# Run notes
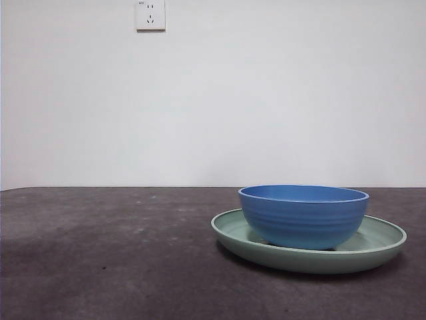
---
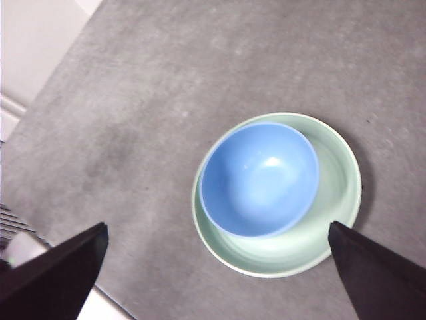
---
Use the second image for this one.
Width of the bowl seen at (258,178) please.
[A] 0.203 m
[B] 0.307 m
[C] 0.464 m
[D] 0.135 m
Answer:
D
